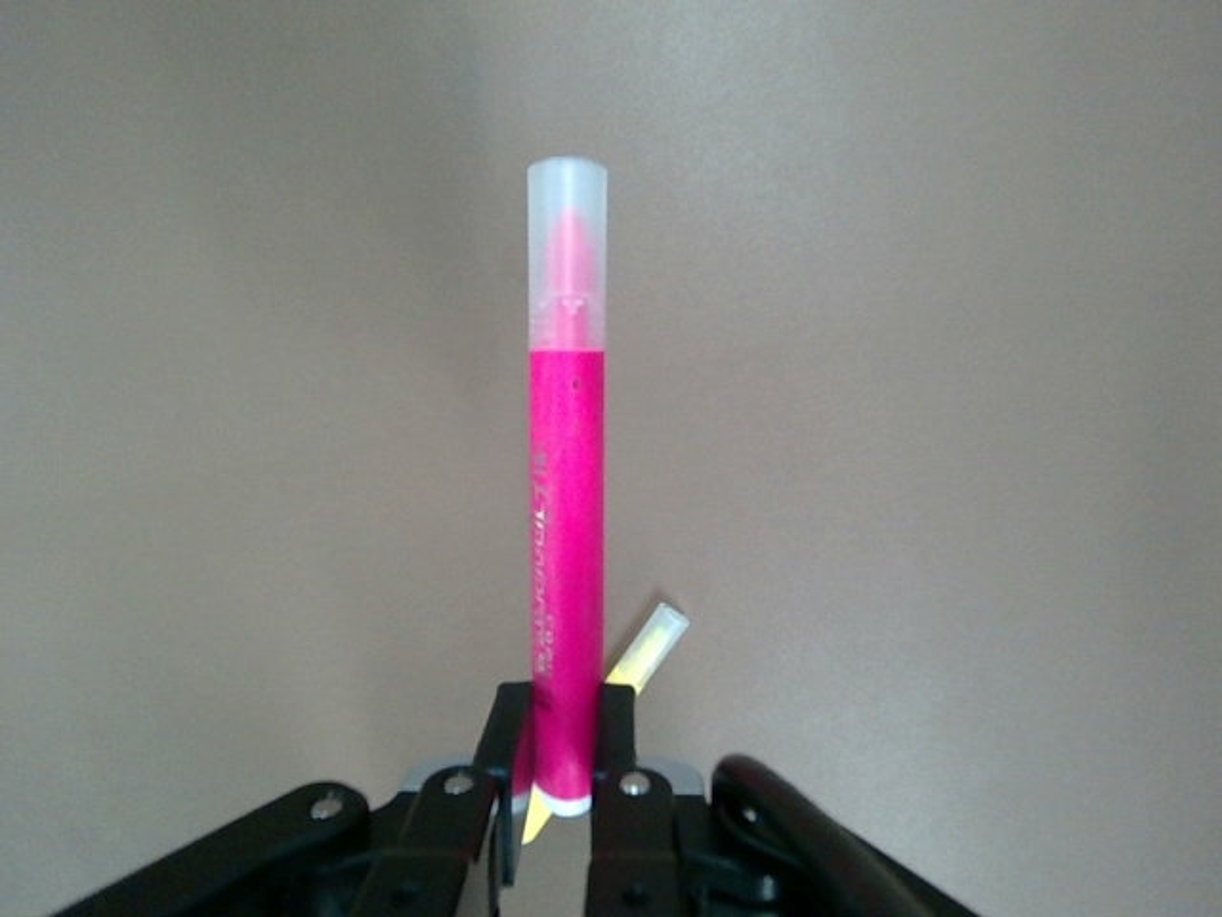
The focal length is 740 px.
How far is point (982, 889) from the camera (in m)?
0.34
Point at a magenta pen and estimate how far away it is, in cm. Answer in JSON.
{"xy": [566, 190], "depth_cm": 13.2}
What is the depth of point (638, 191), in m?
0.30
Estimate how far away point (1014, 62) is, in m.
0.29
